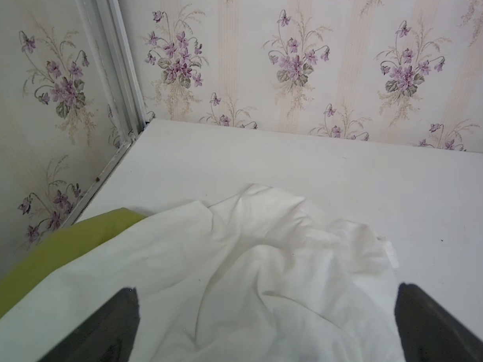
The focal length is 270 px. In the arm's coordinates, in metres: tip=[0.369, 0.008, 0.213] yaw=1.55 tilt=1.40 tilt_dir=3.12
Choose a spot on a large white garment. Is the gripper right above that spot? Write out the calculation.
Large white garment: at (267, 289)
Going straight down, the gripper lands: below the image
Offset right in the image ≈ 0.005 m
Offset up in the image ≈ 0.078 m
Image right, in the arm's axes = (cos(yaw), sin(yaw)) = (cos(1.55), sin(1.55)) = (0.021, 1.000)
Image up, in the arm's axes = (-sin(yaw), cos(yaw)) = (-1.000, 0.021)
Move = offset right * image right + offset up * image up = 0.005 * (0.021, 1.000) + 0.078 * (-1.000, 0.021) = (-0.078, 0.007) m
Target = tip + move = (0.369, 0.008) + (-0.078, 0.007) = (0.291, 0.015) m
Length of the move = sqrt((-0.078)^2 + 0.007^2) = 0.078 m
Lined up (within 0.02 m)? 0.078 >= 0.02, so no
